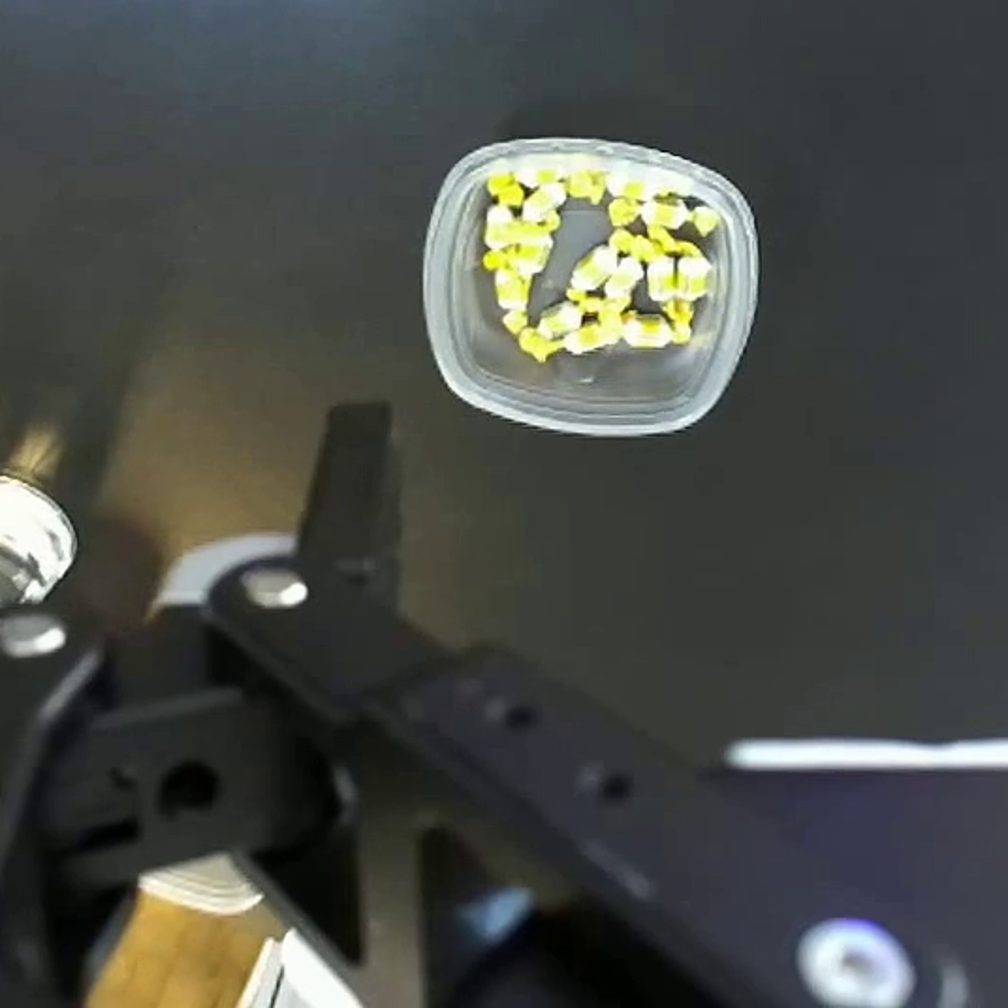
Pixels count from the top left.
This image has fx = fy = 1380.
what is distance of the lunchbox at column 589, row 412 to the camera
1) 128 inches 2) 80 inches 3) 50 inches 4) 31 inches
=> 4
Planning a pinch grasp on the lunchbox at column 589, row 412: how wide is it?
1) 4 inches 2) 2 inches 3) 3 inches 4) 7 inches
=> 4
